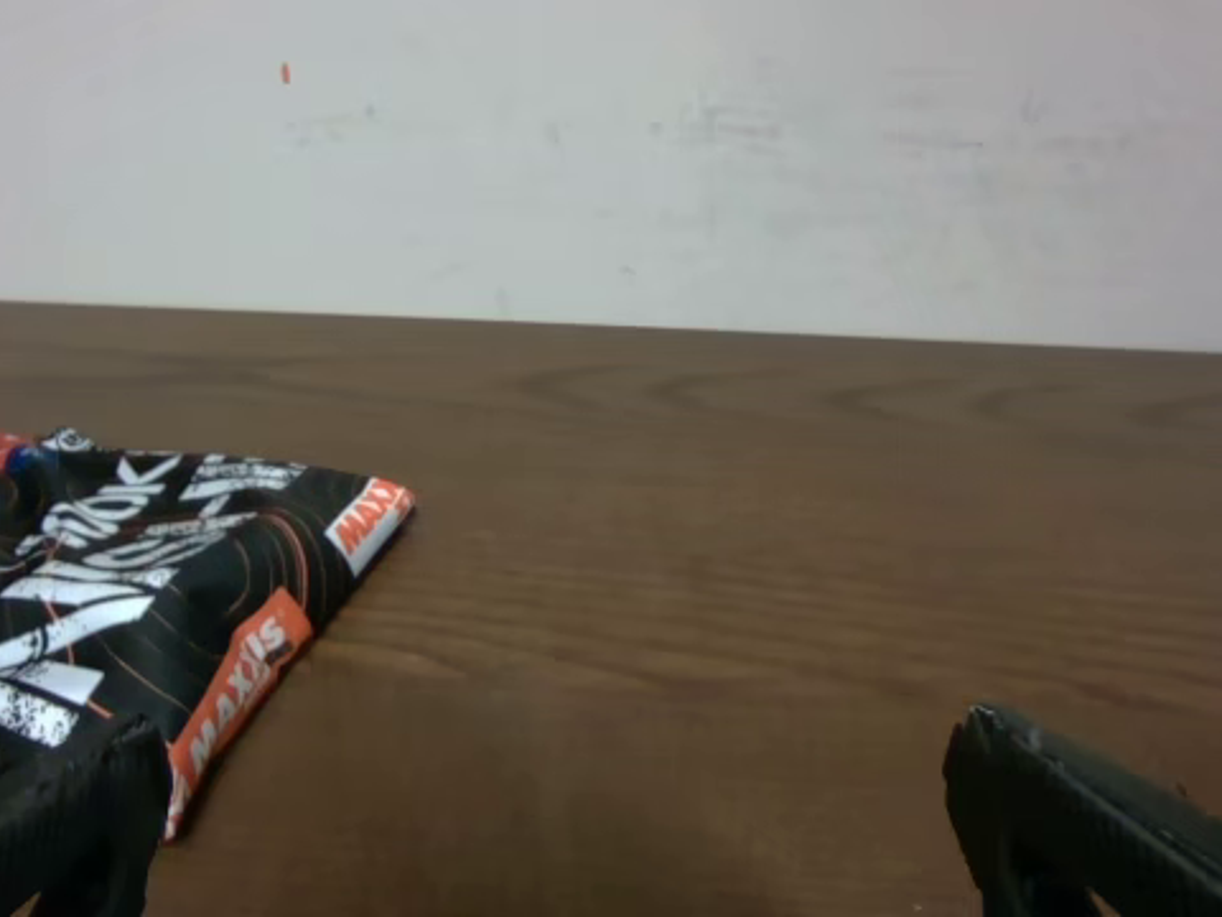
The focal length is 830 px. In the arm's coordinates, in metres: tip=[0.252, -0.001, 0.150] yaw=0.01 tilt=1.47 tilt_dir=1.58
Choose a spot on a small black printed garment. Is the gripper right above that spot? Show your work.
Small black printed garment: at (14, 587)
Where the gripper would land: below the picture
Error right in the picture ≈ -0.180 m
Error up in the picture ≈ 0.152 m
Picture right, in the arm's axes = (cos(yaw), sin(yaw)) = (cos(0.01), sin(0.01)) = (1.000, 0.010)
Picture up, in the arm's axes = (-sin(yaw), cos(yaw)) = (-0.010, 1.000)
Move = error right · picture right + error up · picture up = -0.180 · (1.000, 0.010) + 0.152 · (-0.010, 1.000) = (-0.182, 0.150) m
Goal = tip + move = (0.252, -0.001) + (-0.182, 0.150) = (0.070, 0.149) m
Distance to move = √((-0.182)² + 0.150²) = 0.236 m
Lined up (within 0.02 m)? 0.236 ≥ 0.02, so no
